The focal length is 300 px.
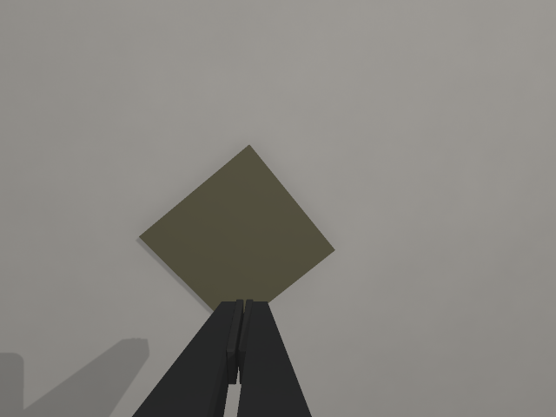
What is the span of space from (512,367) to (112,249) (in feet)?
1.059

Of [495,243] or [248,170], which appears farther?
[495,243]

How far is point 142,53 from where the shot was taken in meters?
0.169

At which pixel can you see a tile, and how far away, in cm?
[238,235], 19.1 cm

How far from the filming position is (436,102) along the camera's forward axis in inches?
7.54

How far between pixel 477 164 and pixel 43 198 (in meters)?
0.282

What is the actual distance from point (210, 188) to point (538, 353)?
0.295m

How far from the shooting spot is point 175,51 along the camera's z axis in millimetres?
170

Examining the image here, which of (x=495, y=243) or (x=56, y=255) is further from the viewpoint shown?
(x=495, y=243)

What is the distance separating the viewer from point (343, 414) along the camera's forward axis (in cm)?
23.8

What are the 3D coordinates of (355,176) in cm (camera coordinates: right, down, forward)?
(5.2, -2.1, 19.7)

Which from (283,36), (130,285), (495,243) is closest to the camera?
(283,36)

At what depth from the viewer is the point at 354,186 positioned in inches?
7.80

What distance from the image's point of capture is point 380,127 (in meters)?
0.191

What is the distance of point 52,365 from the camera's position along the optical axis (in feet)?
0.667

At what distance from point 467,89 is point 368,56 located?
70 mm

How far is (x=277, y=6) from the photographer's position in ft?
0.559

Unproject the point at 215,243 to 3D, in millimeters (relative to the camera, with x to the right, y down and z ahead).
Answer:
(-41, 23, 191)
